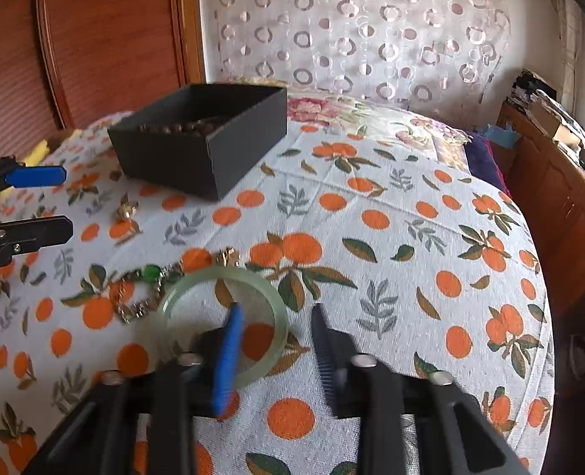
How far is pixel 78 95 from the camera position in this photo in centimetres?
58.3

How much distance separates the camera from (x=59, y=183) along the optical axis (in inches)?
6.06

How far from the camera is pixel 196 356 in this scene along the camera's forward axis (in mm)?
73

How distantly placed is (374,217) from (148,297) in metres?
0.165

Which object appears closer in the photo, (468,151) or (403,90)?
(468,151)

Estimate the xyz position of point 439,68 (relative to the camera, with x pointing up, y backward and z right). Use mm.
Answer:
(1225, -1343, 1082)

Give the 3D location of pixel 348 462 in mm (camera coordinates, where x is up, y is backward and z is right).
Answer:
(-101, -82, 28)

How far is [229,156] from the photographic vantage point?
0.587 ft

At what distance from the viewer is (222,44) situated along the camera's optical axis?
5.547 ft

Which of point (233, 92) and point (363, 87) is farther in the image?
point (363, 87)

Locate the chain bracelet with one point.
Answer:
[139,296]

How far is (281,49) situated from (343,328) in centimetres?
215.4

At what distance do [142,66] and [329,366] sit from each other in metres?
1.288

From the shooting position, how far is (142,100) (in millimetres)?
915

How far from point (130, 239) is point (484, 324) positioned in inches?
10.03

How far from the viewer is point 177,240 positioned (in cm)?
16.5

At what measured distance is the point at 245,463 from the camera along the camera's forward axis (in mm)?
81

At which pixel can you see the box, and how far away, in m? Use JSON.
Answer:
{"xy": [202, 149], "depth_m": 0.154}

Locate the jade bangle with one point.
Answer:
[277, 312]

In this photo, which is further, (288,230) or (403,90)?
(403,90)
